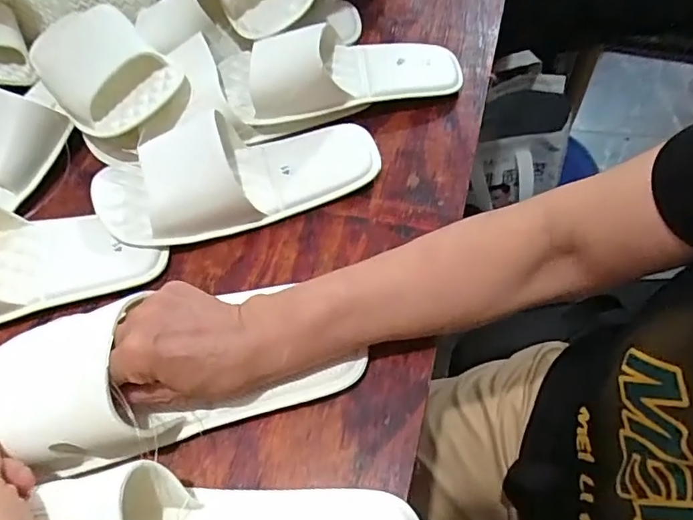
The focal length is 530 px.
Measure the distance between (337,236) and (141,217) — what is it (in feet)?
0.52

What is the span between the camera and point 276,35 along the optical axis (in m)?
0.50

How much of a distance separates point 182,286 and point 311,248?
0.373ft

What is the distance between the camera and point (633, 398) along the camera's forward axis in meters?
0.27

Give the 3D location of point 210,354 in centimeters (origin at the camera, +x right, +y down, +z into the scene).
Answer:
(-8.1, 5.6, 31.4)

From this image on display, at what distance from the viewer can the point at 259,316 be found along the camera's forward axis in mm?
335

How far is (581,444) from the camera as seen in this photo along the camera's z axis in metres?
0.32

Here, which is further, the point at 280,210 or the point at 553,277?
the point at 280,210

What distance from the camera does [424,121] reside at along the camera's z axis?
49.2 cm

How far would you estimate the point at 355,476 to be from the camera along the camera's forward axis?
0.33m

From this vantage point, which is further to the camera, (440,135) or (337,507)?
(440,135)

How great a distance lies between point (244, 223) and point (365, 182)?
106 mm

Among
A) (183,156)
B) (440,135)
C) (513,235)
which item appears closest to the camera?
(513,235)

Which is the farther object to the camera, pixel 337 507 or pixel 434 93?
pixel 434 93

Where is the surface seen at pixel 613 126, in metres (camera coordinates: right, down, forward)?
(0.703, -0.351, 1.400)

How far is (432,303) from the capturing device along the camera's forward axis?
0.34 meters

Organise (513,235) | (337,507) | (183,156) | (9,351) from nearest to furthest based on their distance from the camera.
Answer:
(337,507) → (513,235) → (9,351) → (183,156)

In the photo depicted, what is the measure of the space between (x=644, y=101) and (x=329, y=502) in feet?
4.89

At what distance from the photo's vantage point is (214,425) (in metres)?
0.35

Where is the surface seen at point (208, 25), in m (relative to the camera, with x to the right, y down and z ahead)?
(-0.135, -0.229, 0.519)

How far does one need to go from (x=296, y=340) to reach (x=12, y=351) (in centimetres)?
20.7

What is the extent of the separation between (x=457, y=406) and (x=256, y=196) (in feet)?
0.90

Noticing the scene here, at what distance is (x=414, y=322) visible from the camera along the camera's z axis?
0.34 meters
